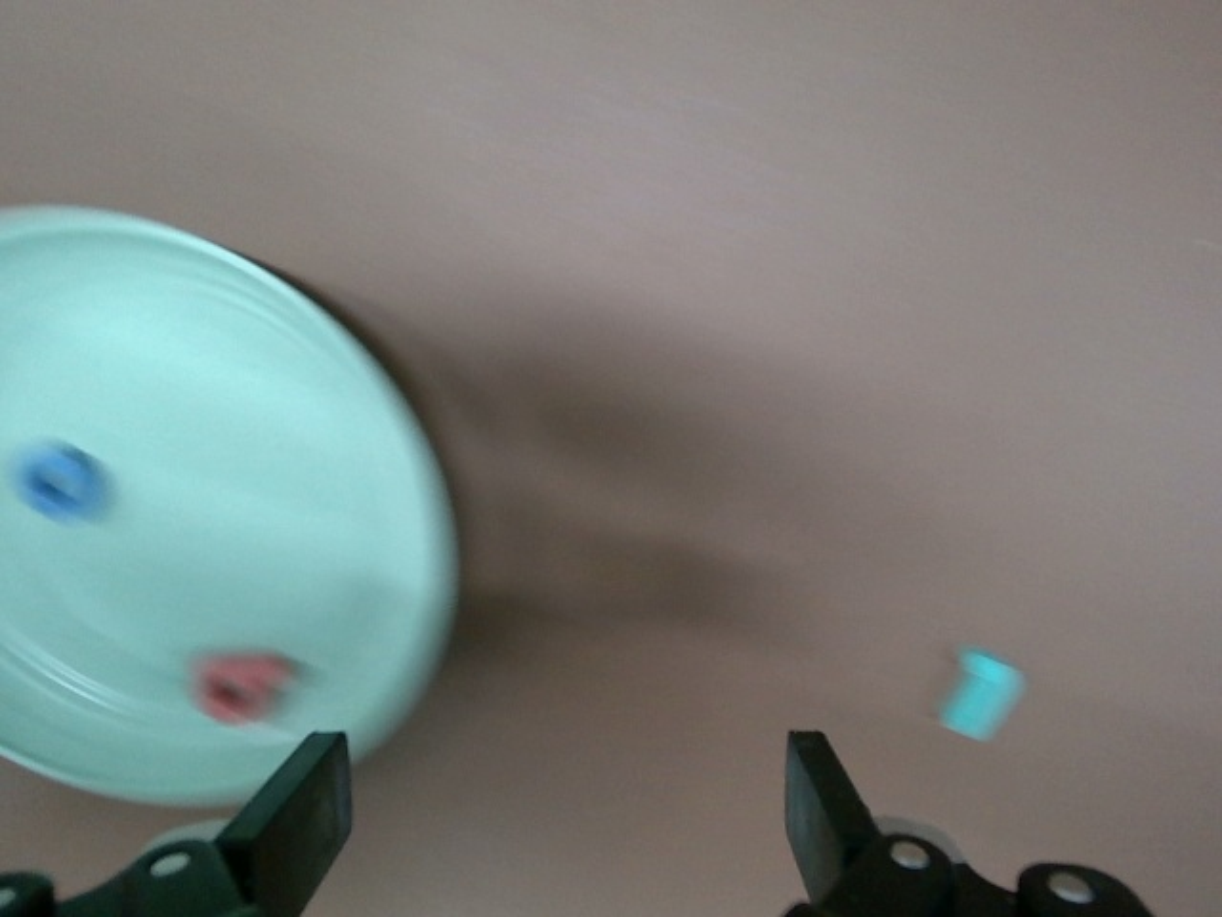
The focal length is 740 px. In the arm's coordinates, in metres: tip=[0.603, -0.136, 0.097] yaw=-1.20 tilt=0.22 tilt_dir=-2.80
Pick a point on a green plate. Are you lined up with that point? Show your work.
Green plate: pixel (191, 342)
Where the gripper would land: (589, 552)
Error right in the image ~ -0.126 m
Error up in the image ~ 0.078 m
Image right, in the arm's axes = (cos(yaw), sin(yaw)) = (cos(-1.20), sin(-1.20)) = (0.362, -0.932)
Image up, in the arm's axes = (-sin(yaw), cos(yaw)) = (0.932, 0.362)
Move = error right * image right + error up * image up = -0.126 * (0.362, -0.932) + 0.078 * (0.932, 0.362) = (0.027, 0.146) m
Target = tip + move = (0.603, -0.136) + (0.027, 0.146) = (0.630, 0.010) m
Length of the move = sqrt(0.027**2 + 0.146**2) = 0.148 m
Lined up (within 0.02 m)? 0.148 >= 0.02, so no
